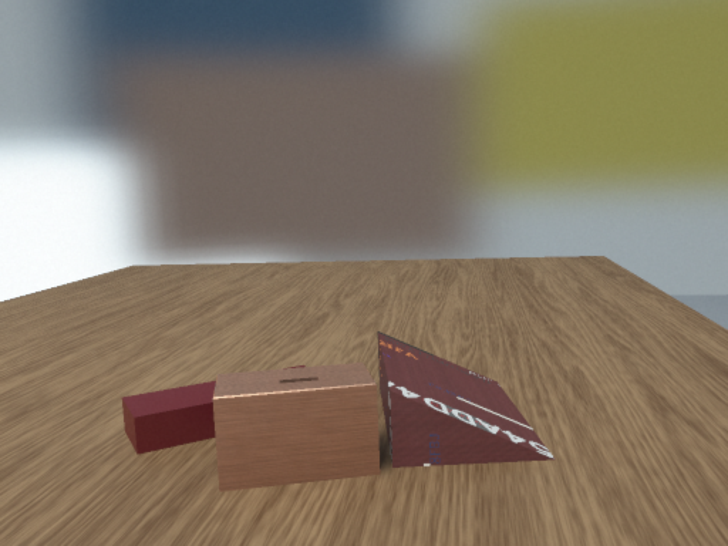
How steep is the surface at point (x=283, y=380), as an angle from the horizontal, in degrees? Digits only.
1
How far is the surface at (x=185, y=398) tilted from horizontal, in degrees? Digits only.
0
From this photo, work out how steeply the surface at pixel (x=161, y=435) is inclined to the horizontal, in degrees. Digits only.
90
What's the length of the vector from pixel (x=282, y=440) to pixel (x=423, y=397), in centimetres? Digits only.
6.2
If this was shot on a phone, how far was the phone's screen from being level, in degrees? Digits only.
82
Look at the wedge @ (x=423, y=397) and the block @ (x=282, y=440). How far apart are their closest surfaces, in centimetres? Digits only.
0.6
